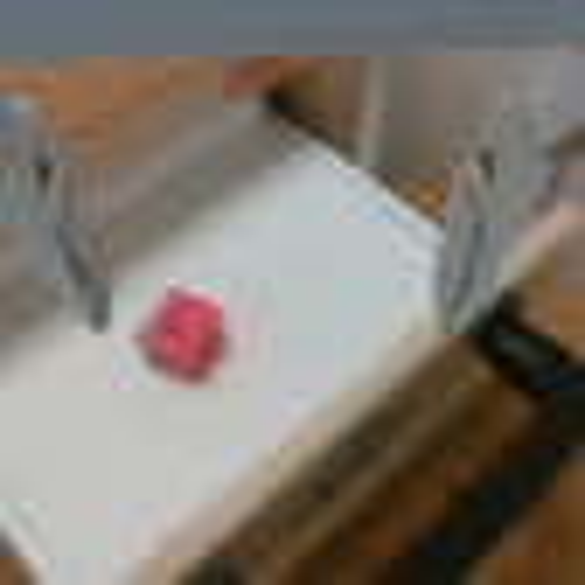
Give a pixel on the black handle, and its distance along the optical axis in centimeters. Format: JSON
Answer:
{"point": [532, 351], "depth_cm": 37.1}
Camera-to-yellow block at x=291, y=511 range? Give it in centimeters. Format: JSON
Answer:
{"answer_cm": null}
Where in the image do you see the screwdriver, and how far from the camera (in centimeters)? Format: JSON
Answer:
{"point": null, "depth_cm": null}
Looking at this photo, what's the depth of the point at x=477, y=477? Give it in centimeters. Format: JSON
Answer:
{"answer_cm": 34.7}
